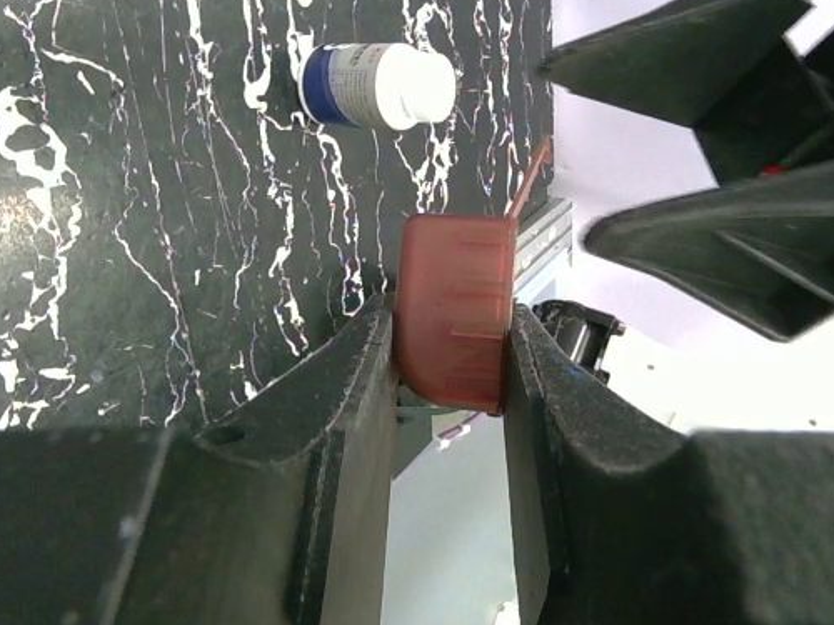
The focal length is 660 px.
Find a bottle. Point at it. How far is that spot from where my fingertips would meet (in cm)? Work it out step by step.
Where the fingertips would meet: at (449, 313), depth ≈ 14.9 cm
Bottle: at (382, 85), depth ≈ 36.8 cm
Forward = object depth − fingertip depth = 36.8 − 14.9 = 21.9 cm
Right of the fingertips ≈ -4.1 cm
Down from the fingertips ≈ -10.1 cm
Distance = √(forward² + right² + down²) = √(21.9² + (-4.1)² + (-10.1)²) = 24.5 cm
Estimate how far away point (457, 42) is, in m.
0.56
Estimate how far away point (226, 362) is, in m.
0.38
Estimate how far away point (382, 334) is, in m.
0.12
